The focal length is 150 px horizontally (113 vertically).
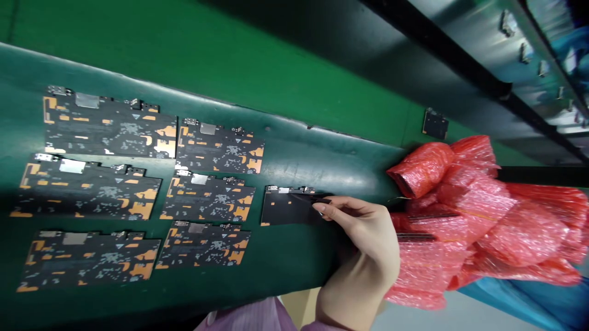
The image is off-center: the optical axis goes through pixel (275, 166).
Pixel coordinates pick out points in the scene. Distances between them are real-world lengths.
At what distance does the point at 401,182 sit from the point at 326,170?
0.161m

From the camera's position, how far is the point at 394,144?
286 mm

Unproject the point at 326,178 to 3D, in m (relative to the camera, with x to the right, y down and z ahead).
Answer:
(0.080, 0.024, 0.230)

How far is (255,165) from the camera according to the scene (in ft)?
0.612

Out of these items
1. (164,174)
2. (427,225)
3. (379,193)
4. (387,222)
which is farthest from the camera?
(379,193)

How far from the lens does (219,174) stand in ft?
0.569

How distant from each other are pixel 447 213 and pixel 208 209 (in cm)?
35.3

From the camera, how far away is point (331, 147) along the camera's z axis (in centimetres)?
22.5

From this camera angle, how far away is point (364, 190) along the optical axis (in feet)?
0.859

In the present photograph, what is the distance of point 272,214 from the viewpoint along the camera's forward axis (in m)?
0.204

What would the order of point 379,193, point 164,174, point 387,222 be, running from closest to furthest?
point 164,174, point 387,222, point 379,193

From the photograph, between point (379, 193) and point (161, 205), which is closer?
point (161, 205)

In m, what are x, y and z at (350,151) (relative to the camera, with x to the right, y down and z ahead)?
(0.122, -0.034, 0.239)

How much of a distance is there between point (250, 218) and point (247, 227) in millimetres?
17

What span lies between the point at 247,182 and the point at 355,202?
0.147m

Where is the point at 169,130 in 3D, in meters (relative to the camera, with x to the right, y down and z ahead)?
(-0.109, -0.049, 0.150)

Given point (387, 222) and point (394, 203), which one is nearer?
point (387, 222)

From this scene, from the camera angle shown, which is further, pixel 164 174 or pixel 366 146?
pixel 366 146

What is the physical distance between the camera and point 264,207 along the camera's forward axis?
19.7 centimetres

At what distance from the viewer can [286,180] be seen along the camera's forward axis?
20.6cm

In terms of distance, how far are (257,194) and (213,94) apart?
0.578ft

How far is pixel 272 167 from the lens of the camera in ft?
0.647

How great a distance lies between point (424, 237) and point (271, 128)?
11.67 inches
